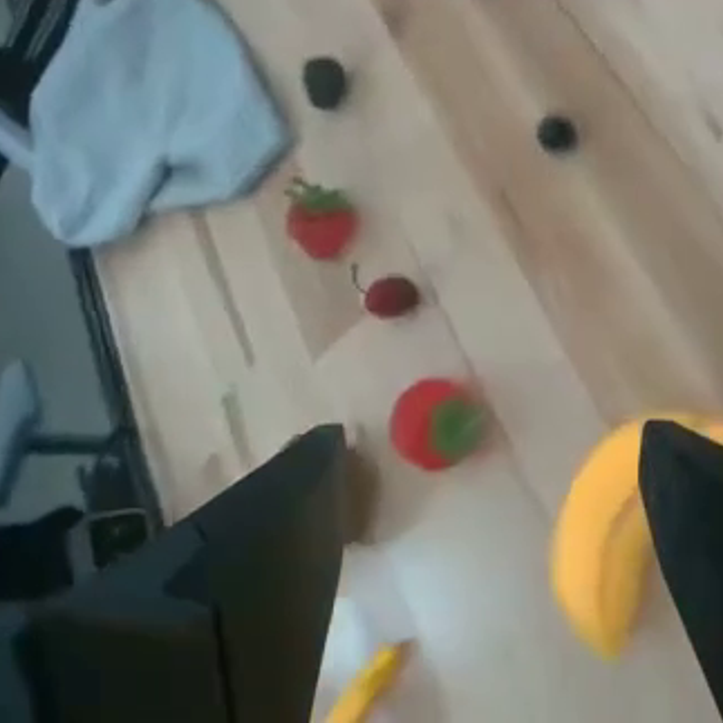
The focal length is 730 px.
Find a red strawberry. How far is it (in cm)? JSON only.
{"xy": [321, 209], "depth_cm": 36.3}
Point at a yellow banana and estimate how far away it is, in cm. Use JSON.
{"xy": [605, 556], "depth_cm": 24.6}
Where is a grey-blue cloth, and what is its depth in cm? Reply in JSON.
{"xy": [157, 121], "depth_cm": 48.8}
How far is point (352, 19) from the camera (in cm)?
38.8
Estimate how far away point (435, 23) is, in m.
0.349
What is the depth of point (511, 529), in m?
0.308
